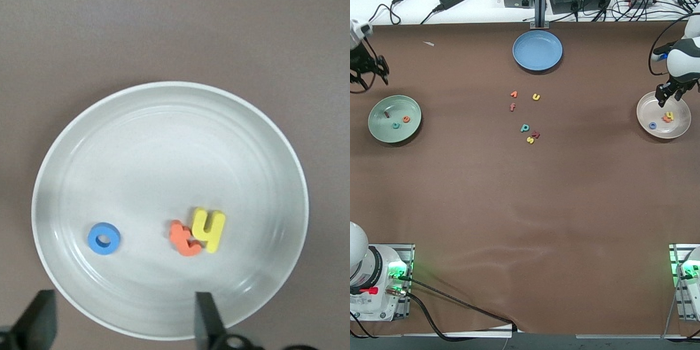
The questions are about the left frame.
(1) does the beige plate at <166, 89> sit further than 310 millimetres away from the lens
Solution: Nope
(2) distance camera the spot at pixel <64, 71>
I need it in millimeters. No need to be exact.
Solution: 239
(3) distance camera the spot at pixel <32, 175>
I need it in millimeters. No need to be exact.
Solution: 256
(4) Which lies at a shorter distance from the camera: the spot at pixel <128, 266> or the spot at pixel <218, 1>?
Solution: spot at pixel <218, 1>
(5) What's farther from the viewpoint: the spot at pixel <216, 313> or the spot at pixel <89, 98>?
Solution: spot at pixel <89, 98>
(6) How far is the spot at pixel <319, 57> from me, looking through this camera? I need it in millimeters. No need to be exact.
Solution: 248
(7) In the actual world, the beige plate at <166, 89> is how far from the spot at pixel <319, 57>? I need it in millimeters. No need to be exact.
Solution: 112
(8) Can you measure the spot at pixel <218, 1> to the spot at pixel <128, 266>? I need it in millimeters. No need to be exact.
Solution: 206
